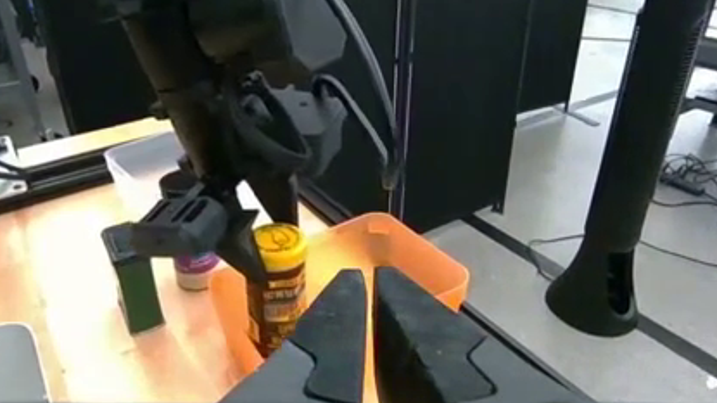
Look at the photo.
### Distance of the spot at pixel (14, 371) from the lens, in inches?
The spot at pixel (14, 371) sits about 15.2 inches away.

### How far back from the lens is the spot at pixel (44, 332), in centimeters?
Somewhere near 47.7 centimeters.

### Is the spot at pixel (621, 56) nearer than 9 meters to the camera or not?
yes

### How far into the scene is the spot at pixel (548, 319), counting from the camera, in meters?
About 1.735 meters from the camera.

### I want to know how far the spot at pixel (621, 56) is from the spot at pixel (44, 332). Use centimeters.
Close to 414.4 centimeters.

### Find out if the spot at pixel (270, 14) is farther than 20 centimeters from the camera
yes

